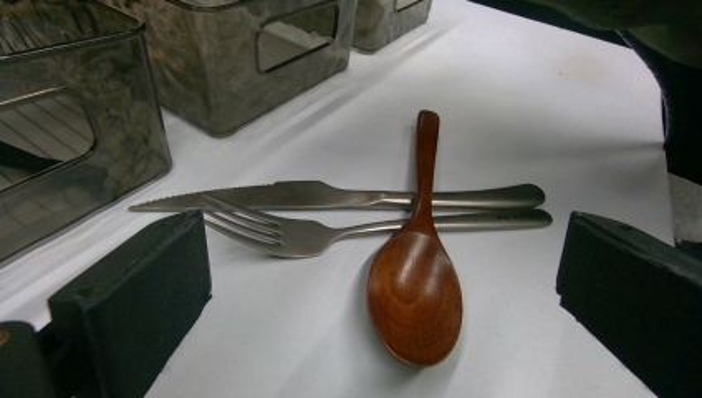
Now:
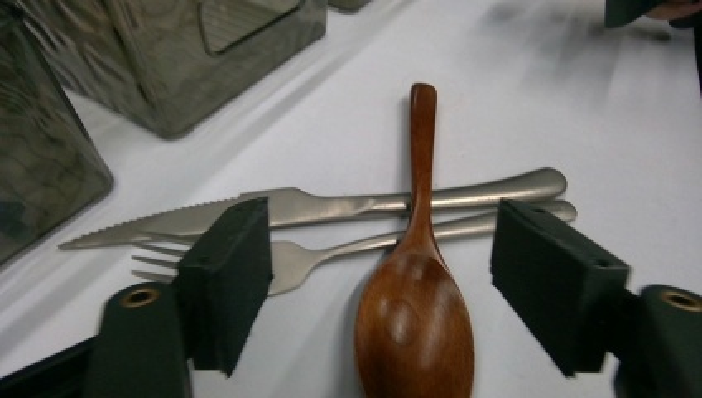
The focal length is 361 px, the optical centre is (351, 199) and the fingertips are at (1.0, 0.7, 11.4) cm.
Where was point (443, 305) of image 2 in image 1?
[439, 275]
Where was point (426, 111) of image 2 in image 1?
[430, 132]
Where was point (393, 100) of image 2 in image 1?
[402, 122]
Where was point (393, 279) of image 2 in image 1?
[399, 250]
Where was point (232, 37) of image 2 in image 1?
[277, 60]
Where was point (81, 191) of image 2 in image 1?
[147, 169]
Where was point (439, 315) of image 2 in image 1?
[435, 283]
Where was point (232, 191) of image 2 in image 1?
[268, 180]
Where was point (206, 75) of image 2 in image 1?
[253, 88]
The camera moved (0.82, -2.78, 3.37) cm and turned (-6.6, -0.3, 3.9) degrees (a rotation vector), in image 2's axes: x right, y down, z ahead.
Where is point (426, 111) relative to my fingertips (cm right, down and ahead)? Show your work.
In image 1: (430, 132)
Lens distortion: small
With the camera's turn undone = (430, 132) rotated by (6.6, 0.3, -3.9) degrees = (428, 82)
Parallax in y = 82 - 111 = -29 px
Pixels from centre = 82 - 199 = -117 px
Depth = (focal length · move down - pixels from centre · move ahead) / parallax = (361 · (-2.78) - (-117) · 3.37) / (-29) = (-1003.58 - (-394.29)) / (-29) = -609.29 / (-29) = 21.0 cm
Right of the camera = (x - centre x) · depth / focal length = (426 - 351) · 21.0 / 361 = 4.4 cm
Down from the camera = (y - centre y) · depth / focal length = (111 - 199) · 21.0 / 361 = -5.1 cm
From the fingertips = (right, down, depth) - fingertips = (4.4, -5.1, 21.0) - (1.0, 0.7, 11.4) = (3.4, -5.8, 9.6) cm
Is that point where the fingertips would close? no
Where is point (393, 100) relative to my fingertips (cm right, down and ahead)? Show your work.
In image 1: (402, 122)
Lens distortion: small
With the camera's turn undone = (402, 122) rotated by (6.6, 0.3, -3.9) degrees = (399, 74)
Parallax in y = 74 - 100 = -26 px
Pixels from centre = 74 - 199 = -125 px
Depth = (focal length · move down - pixels from centre · move ahead) / parallax = (361 · (-2.78) - (-125) · 3.37) / (-26) = (-1003.58 - (-421.25)) / (-26) = -582.33 / (-26) = 22.4 cm
Right of the camera = (x - centre x) · depth / focal length = (393 - 351) · 22.4 / 361 = 2.6 cm
Down from the camera = (y - centre y) · depth / focal length = (100 - 199) · 22.4 / 361 = -6.1 cm
From the fingertips = (right, down, depth) - fingertips = (2.6, -6.1, 22.4) - (1.0, 0.7, 11.4) = (1.6, -6.8, 11.0) cm
Is that point where the fingertips would close? no
